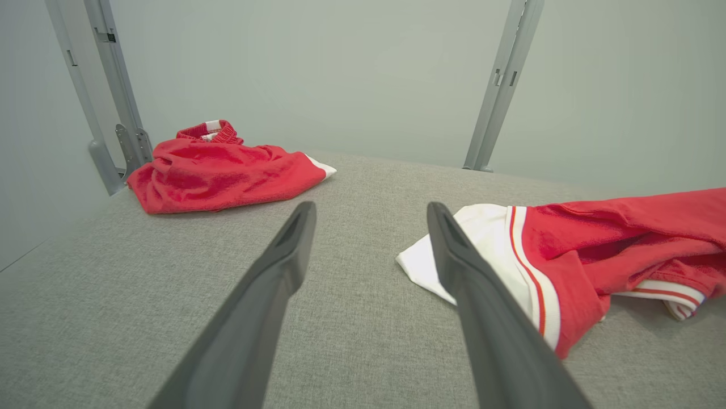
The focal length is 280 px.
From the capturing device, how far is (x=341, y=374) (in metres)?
0.177

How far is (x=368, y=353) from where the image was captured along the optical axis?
0.620 feet

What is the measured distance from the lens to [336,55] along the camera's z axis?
0.576m

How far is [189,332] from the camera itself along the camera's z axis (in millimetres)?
190

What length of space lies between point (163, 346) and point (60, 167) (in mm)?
657

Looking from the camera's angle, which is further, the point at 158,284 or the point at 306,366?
the point at 158,284

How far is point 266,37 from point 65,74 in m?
0.432

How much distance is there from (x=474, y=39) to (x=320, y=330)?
585 millimetres

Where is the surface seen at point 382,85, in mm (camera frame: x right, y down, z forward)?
(42, -240, 597)

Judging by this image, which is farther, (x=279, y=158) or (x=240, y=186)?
(x=279, y=158)

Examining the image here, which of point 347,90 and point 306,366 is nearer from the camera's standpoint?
point 306,366

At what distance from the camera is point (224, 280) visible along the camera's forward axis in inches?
8.86

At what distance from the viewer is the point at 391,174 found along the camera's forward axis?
1.301 feet

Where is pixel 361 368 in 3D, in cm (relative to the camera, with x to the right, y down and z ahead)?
(-0.1, 11.4, 18.1)

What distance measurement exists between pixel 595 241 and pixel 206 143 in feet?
1.353

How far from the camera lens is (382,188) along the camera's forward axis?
36.1 cm

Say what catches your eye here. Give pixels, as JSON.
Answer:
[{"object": "white band", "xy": [482, 250]}]

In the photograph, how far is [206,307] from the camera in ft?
0.672
